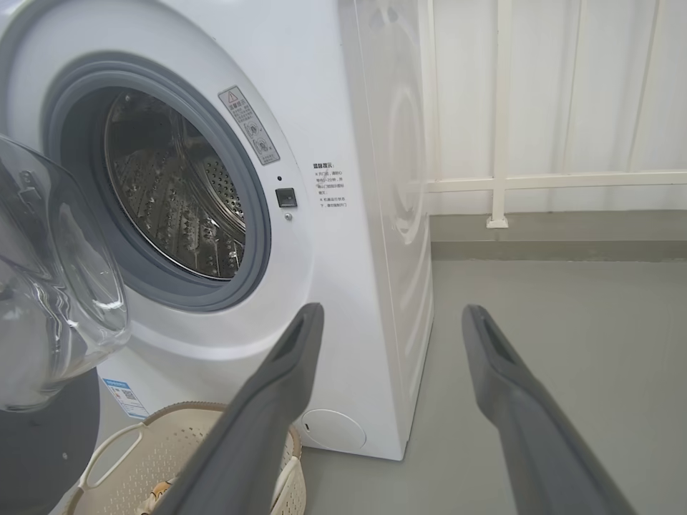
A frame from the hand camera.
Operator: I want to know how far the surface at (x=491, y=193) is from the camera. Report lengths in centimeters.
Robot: Roughly 125.1 centimeters.
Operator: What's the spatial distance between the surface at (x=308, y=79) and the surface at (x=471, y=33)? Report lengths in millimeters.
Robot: I get 986 millimeters.
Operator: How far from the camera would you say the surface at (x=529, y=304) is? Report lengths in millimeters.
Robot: Roughly 901 millimeters.
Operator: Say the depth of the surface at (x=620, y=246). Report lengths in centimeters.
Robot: About 99.1 centimeters from the camera.
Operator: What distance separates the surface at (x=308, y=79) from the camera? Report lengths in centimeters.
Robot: That's 33.3 centimeters.
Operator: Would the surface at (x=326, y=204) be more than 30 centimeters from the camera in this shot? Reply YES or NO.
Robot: YES
